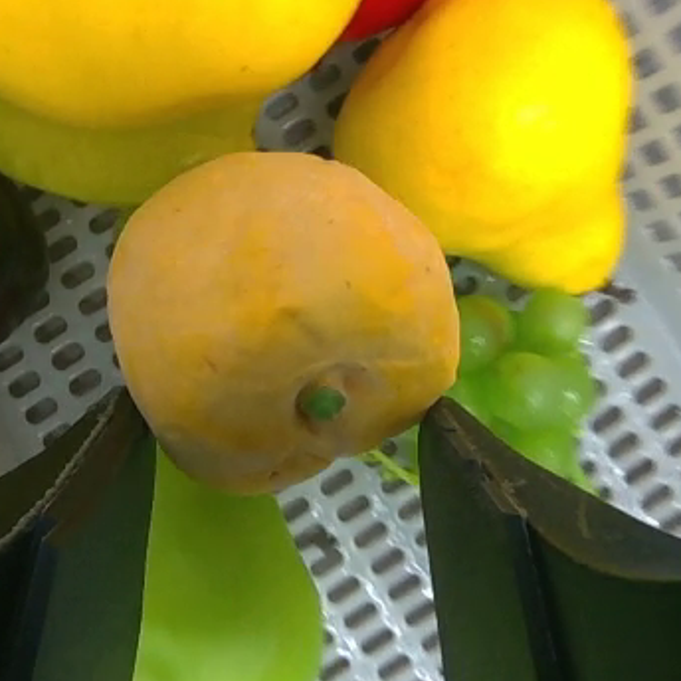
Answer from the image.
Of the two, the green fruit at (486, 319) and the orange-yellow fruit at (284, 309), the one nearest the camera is the orange-yellow fruit.
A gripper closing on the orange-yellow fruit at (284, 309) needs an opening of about 5.6 cm.
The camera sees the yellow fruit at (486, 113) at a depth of 16.1 cm.
